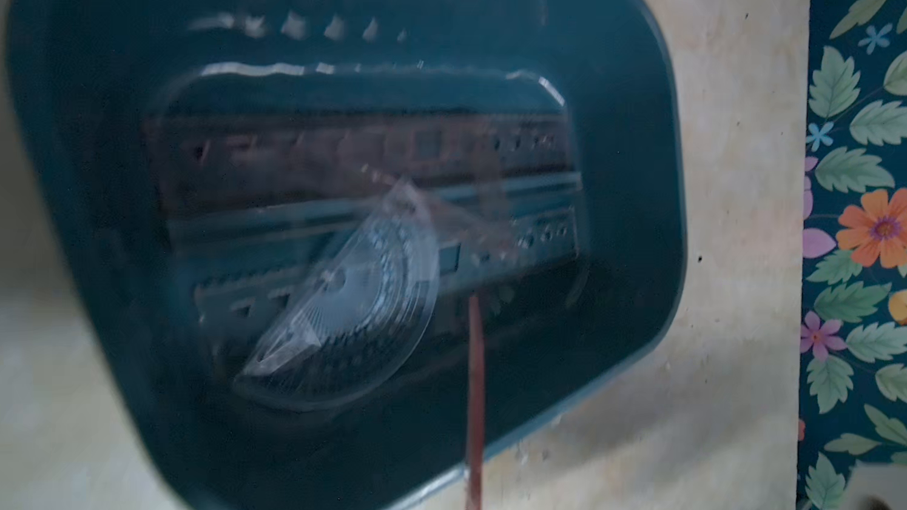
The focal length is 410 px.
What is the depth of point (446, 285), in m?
0.206
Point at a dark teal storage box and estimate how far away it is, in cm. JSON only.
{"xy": [173, 40], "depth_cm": 13.1}
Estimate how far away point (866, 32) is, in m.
0.462
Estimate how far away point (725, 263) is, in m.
0.400
